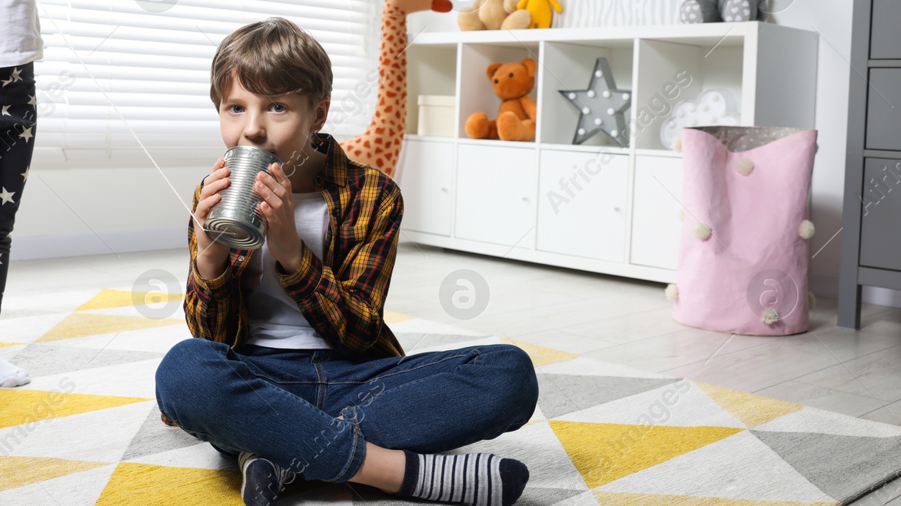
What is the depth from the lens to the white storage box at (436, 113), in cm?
317.4
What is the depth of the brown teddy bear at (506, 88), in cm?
298.8
